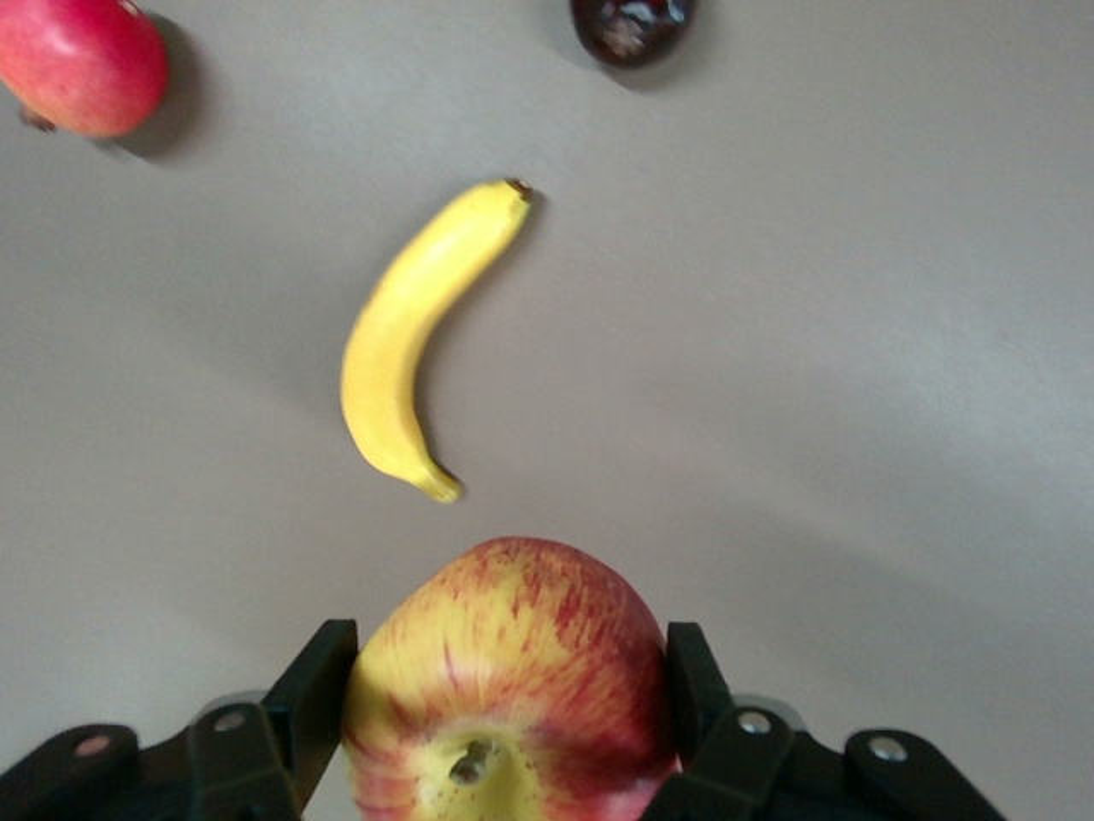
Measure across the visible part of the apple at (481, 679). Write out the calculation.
Physical size ≈ 6.3 cm
Edges: (351, 679), (665, 679)
Apparent size = 665 - 351 = 314 px
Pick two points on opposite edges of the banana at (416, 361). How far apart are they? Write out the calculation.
Physical size ≈ 16.4 cm
Edges: (389, 475), (456, 197)
Apparent size = √((456 - 389)² + (475 - 197)²) = 286 px
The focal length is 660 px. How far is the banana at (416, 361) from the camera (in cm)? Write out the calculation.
Distance = focal length × physical size / apparent size = 660 × 16.4 / 286 = 37.8 cm
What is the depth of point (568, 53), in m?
0.355
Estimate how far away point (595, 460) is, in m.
0.402
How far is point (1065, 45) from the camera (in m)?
0.323
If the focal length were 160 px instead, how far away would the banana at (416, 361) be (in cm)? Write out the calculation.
Distance = focal length × physical size / apparent size = 160 × 16.4 / 286 = 9.2 cm
